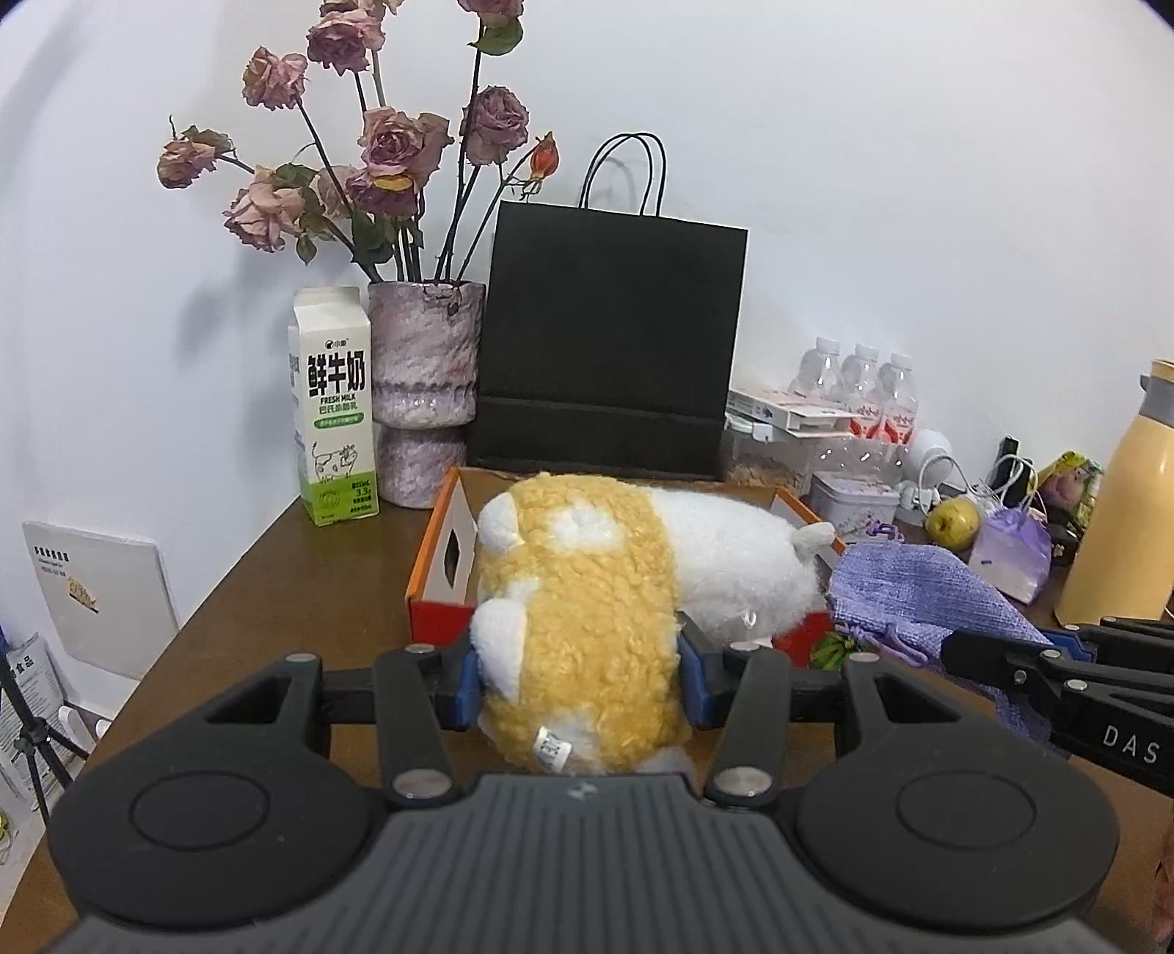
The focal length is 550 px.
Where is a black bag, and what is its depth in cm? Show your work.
Pixel: (610, 346)
Endpoints: (482, 334), (732, 358)
Apparent span = sqrt((732 - 482)^2 + (358 - 334)^2) = 251 px
Actual span: about 25.1 cm
Depth = focal length * actual span / apparent span = 550 * 25.1 / 251 = 55.0 cm
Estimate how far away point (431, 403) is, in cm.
51.9
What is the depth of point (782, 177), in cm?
56.8
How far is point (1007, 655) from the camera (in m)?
0.140
